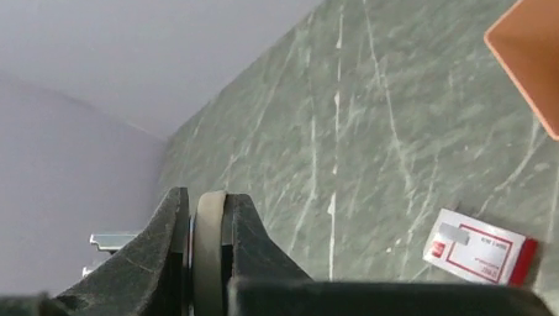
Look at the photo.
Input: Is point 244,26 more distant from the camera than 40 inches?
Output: No.
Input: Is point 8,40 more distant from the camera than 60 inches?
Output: No.
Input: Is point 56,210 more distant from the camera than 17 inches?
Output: Yes.
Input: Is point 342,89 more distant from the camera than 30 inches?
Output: No.
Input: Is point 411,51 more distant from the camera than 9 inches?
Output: Yes.
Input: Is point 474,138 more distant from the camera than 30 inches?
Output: No.
